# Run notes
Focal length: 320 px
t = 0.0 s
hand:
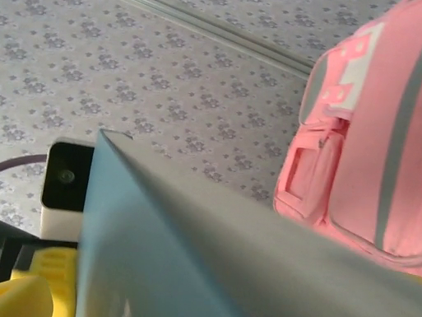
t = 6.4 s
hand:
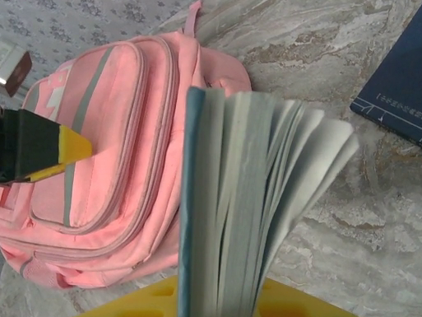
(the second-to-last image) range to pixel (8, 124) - 695 mm.
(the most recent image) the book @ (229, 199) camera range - 55 mm.
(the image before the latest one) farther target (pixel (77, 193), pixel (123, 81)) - Pixel (123, 81).
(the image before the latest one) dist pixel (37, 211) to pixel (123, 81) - 353 mm.
